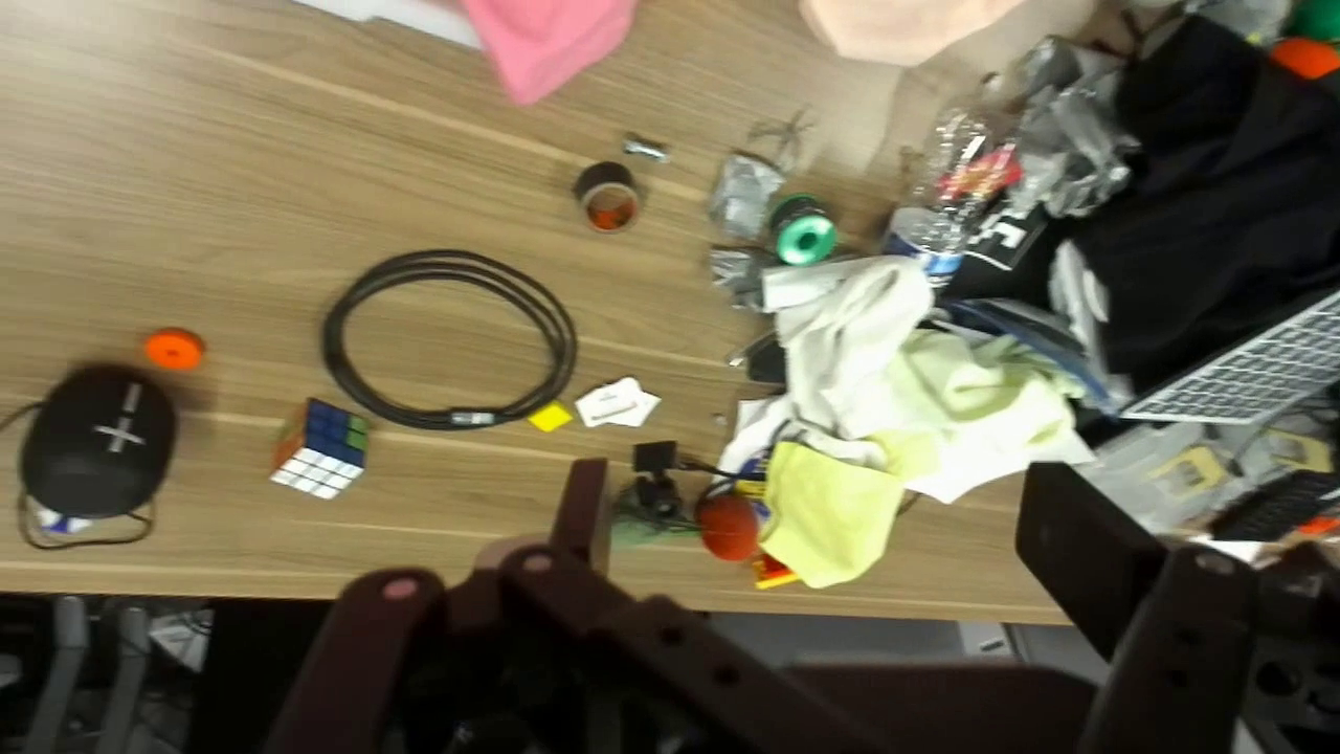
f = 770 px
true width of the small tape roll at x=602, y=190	4.3 centimeters
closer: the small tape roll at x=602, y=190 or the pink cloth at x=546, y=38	The pink cloth
